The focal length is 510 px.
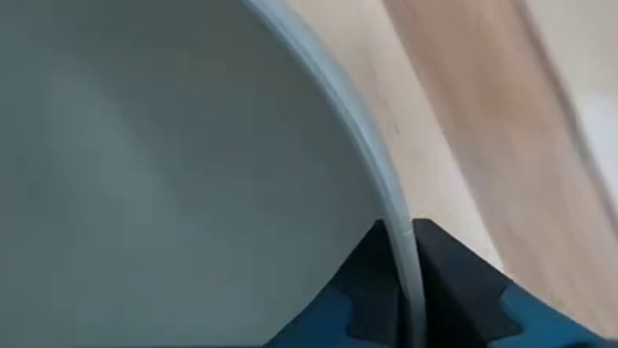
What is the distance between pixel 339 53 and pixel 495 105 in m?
0.059

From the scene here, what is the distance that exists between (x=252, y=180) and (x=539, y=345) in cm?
7.2

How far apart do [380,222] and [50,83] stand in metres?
0.082

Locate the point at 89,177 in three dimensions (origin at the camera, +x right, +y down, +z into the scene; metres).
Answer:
(-0.053, 0.001, 0.131)

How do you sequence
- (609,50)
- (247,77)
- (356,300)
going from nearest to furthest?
(356,300)
(247,77)
(609,50)

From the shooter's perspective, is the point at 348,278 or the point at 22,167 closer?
the point at 348,278

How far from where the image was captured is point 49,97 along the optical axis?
0.407 feet

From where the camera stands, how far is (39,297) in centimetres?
14.3

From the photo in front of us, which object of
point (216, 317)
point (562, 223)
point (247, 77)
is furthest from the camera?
point (562, 223)

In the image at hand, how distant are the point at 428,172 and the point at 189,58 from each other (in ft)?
0.360

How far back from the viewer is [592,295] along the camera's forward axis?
0.180 metres

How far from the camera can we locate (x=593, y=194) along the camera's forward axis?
0.548ft

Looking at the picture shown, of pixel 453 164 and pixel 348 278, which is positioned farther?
pixel 453 164

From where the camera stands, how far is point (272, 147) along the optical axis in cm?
10.9

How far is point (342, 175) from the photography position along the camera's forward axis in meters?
0.103

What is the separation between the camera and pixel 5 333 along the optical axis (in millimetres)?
145

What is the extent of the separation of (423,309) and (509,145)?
0.354 feet

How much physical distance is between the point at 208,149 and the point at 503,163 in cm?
11.0

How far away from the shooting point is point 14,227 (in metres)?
0.139

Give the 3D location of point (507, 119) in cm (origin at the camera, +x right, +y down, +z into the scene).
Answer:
(6.9, -1.9, 17.0)

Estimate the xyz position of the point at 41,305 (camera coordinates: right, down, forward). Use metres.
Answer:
(-0.070, 0.035, 0.143)

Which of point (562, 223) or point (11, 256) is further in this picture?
point (562, 223)

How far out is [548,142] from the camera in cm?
16.7
